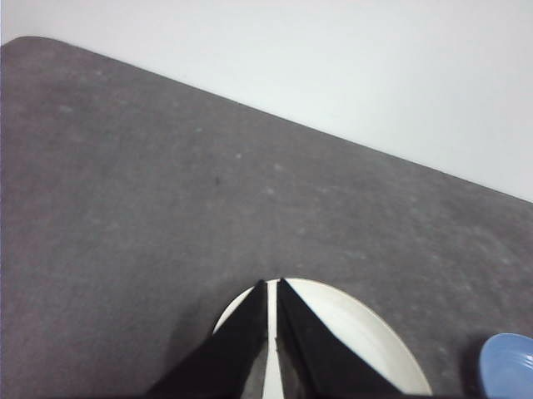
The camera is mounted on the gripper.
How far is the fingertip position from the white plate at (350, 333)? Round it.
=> 28 centimetres away.
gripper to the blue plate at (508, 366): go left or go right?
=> I'm going with right.
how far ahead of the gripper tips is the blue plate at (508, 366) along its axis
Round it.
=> About 23 centimetres along the axis.
